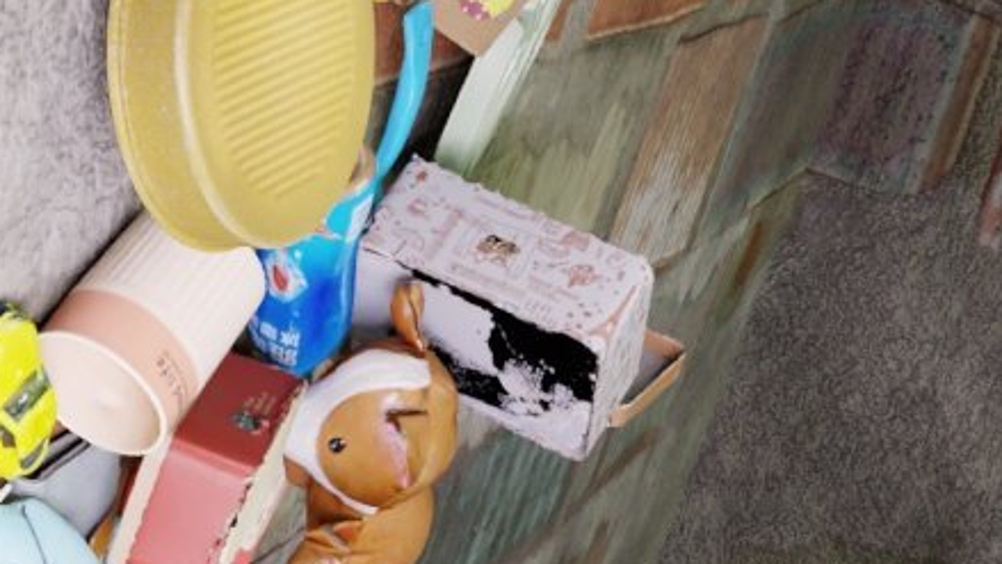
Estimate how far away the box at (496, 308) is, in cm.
135.6
